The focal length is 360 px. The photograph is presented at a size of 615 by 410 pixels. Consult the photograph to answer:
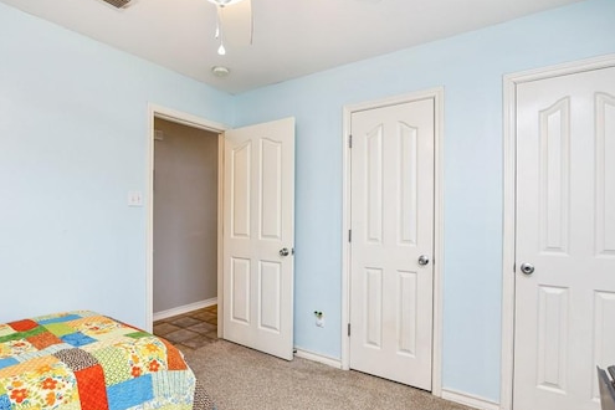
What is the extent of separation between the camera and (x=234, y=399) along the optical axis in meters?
2.26

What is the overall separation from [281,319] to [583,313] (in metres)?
1.97

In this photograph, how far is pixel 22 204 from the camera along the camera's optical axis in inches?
77.5

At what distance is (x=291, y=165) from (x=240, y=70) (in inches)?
34.4

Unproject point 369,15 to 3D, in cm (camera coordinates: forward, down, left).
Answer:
(217, -110, -35)

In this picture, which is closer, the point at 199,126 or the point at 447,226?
the point at 447,226

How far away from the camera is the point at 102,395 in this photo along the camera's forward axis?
135 cm

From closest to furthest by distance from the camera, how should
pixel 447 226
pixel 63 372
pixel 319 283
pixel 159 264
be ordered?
pixel 63 372 < pixel 447 226 < pixel 319 283 < pixel 159 264

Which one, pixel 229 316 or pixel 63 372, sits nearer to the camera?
pixel 63 372

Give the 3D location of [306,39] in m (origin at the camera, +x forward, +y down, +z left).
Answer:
(2.43, -1.09, 0.02)

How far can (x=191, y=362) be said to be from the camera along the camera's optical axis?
9.26 feet

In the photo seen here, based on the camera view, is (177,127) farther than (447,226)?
Yes

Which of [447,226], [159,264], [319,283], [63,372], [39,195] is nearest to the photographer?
[63,372]

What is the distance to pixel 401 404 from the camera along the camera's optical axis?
2.30 metres

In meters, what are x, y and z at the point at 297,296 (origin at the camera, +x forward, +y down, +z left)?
(3.08, 0.79, 0.10)

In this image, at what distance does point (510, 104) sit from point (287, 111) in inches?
65.6

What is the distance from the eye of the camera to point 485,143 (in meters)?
2.35

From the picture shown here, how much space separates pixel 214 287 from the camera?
4.75 metres

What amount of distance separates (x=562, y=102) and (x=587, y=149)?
30 centimetres

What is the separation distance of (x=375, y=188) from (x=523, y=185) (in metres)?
0.90

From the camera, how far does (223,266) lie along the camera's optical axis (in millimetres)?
3397

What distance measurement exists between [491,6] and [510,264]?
4.81ft

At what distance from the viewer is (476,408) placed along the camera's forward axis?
2.30 meters
